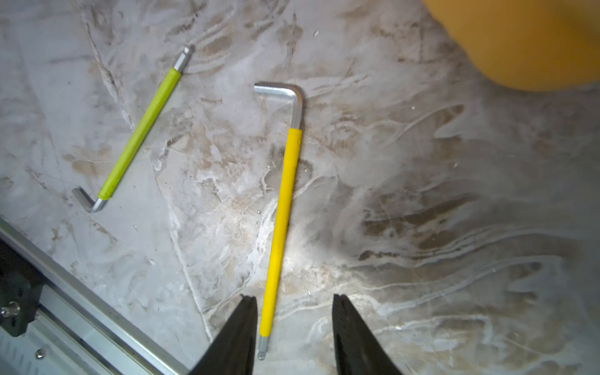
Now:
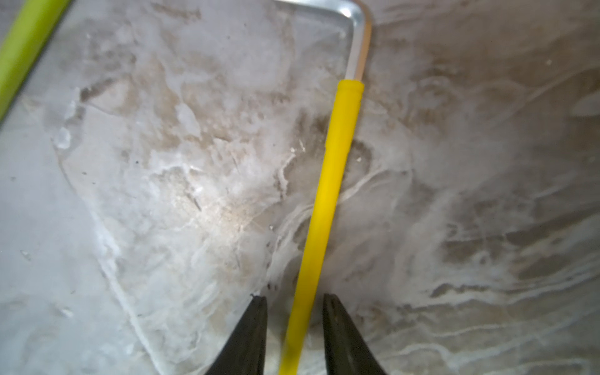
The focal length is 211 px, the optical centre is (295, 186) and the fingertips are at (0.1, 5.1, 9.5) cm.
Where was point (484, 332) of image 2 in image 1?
[401, 288]
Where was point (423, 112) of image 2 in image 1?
[340, 141]
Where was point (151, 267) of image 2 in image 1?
[195, 236]
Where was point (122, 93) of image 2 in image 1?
[185, 141]
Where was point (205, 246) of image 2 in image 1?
[223, 223]
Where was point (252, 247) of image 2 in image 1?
[248, 224]
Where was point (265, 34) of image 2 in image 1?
[252, 107]
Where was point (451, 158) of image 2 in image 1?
[360, 168]
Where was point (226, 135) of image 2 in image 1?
[234, 160]
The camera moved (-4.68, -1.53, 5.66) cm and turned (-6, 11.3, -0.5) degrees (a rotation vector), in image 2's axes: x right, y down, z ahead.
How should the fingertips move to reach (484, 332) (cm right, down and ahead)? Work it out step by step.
In image 1: (401, 288)
Lens distortion: small
Without the rotation = (401, 288) rotated by (6, -11.3, 0.5) degrees = (349, 256)
Parallax in x = 349 - 484 = -135 px
Pixels from centre = 349 - 295 = 54 px
Depth = (focal length * move right - pixels from centre * move ahead) / parallax = (211 * (-4.68) - 54 * 5.66) / (-135) = (-987.48 - 305.64) / (-135) = -1293.12 / (-135) = 9.6 cm
Right of the camera ≈ 8.6 cm
Down from the camera ≈ 6.2 cm
From the fingertips = (right, down, depth) - fingertips = (8.6, 6.2, 9.6) - (0.1, 5.1, 9.5) = (8.5, 1.1, 0.1) cm
Would closing now pinch that exact spot? no
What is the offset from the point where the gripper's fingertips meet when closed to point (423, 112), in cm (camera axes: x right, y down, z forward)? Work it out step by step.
In image 1: (340, 141)
Lens distortion: small
Without the rotation = (340, 141) rotated by (6, -11.3, 0.5) degrees = (299, 119)
Parallax in x = 299 - 423 = -124 px
Pixels from centre = 299 - 295 = 4 px
Depth = (focal length * move right - pixels from centre * move ahead) / parallax = (211 * (-4.68) - 4 * 5.66) / (-124) = (-987.48 - 22.64) / (-124) = -1010.12 / (-124) = 8.1 cm
Right of the camera ≈ 5.0 cm
Down from the camera ≈ -2.7 cm
From the fingertips = (right, down, depth) - fingertips = (5.0, -2.7, 8.1) - (0.1, 5.1, 9.5) = (4.9, -7.8, -1.4) cm
Would closing now pinch that exact spot? no
